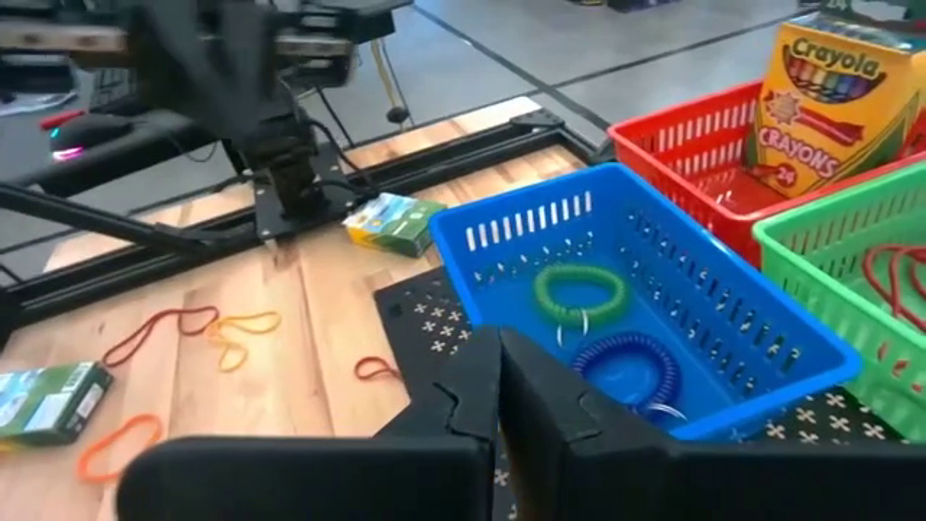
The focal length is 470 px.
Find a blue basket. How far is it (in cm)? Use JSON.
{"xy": [760, 355], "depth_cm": 18.4}
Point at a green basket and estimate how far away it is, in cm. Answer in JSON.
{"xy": [815, 239], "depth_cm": 21.8}
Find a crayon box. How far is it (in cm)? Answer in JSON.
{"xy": [841, 107], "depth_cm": 24.7}
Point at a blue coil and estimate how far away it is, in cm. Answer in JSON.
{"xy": [622, 345], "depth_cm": 22.5}
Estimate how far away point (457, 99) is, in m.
3.014
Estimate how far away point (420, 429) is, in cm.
6.0
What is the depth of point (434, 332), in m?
0.262
